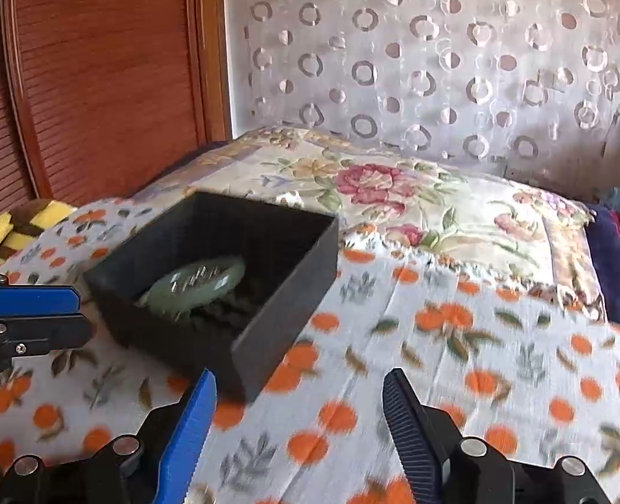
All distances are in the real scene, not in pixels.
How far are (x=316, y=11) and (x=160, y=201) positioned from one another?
5.201 feet

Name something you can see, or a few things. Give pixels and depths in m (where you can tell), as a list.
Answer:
- orange-print bedspread (505,361): 0.204 m
- green bangle (197,283)
- black box (289,296): 0.194 m

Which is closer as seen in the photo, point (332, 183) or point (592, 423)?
point (592, 423)

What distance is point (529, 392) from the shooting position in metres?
0.182

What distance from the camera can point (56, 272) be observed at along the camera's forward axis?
291mm

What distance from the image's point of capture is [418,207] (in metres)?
0.961

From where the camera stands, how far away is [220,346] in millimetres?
153

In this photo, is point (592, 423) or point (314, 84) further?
point (314, 84)

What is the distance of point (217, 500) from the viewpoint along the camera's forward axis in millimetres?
137

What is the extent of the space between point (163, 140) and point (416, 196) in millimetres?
856

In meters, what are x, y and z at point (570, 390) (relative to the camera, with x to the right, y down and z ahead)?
(0.175, 0.086, 0.178)

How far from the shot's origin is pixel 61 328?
0.441 feet

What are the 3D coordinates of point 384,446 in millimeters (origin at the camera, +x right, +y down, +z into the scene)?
(39, 99, 162)

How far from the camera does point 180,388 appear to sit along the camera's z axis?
19.2 centimetres

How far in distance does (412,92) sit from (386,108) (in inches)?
7.23

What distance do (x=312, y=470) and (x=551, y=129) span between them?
204.6 cm

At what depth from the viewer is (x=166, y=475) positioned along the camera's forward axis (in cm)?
6.0

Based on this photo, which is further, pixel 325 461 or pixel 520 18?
pixel 520 18
